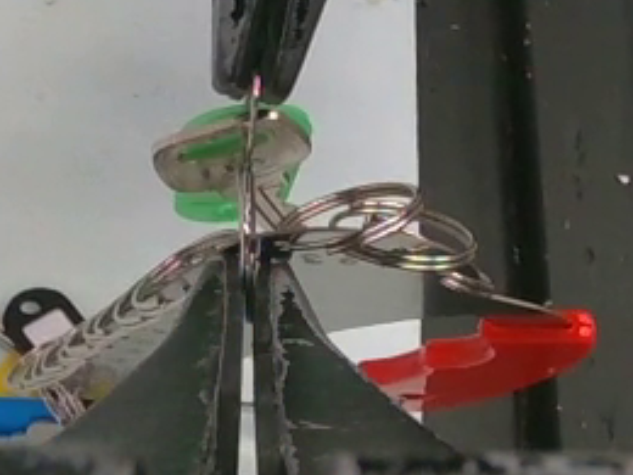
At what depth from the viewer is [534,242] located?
333mm

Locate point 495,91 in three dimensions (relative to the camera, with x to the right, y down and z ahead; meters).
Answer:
(0.067, -0.056, 0.362)

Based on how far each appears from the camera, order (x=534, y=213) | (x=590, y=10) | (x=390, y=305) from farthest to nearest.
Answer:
(x=590, y=10) > (x=534, y=213) > (x=390, y=305)

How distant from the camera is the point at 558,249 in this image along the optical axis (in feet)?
1.076

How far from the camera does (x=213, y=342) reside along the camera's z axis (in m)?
0.109

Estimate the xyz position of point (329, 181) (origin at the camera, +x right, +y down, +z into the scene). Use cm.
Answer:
(0.4, -2.0, 33.0)

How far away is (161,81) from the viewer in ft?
1.094

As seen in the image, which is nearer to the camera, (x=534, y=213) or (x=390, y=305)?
(x=390, y=305)

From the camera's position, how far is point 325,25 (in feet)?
1.154

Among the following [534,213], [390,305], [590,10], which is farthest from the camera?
[590,10]

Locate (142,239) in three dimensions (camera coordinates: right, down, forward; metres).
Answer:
(-0.058, 0.000, 0.312)

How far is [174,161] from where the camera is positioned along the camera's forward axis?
0.511 feet

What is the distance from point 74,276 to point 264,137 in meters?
0.175

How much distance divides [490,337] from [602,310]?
0.148 metres

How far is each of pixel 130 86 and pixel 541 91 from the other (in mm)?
149

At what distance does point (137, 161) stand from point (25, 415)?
93 millimetres

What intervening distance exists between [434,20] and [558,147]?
0.237 ft

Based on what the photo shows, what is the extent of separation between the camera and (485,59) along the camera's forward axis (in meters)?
0.368

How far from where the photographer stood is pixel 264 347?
0.108m

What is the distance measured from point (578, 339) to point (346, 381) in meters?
0.094

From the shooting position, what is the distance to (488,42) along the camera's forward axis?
372 millimetres
